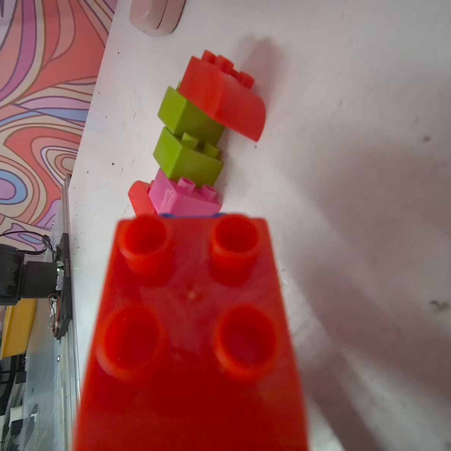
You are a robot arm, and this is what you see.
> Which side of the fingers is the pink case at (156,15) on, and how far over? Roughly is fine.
4 centimeters left
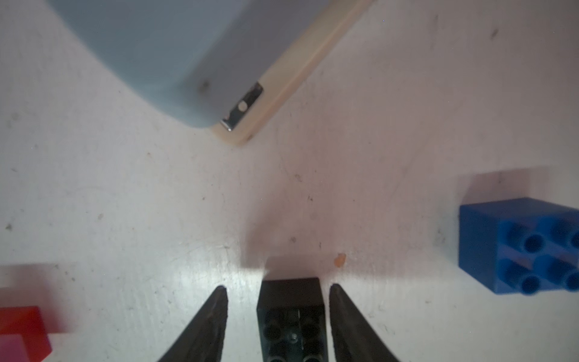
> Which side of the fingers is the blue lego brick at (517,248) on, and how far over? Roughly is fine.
10 centimeters right
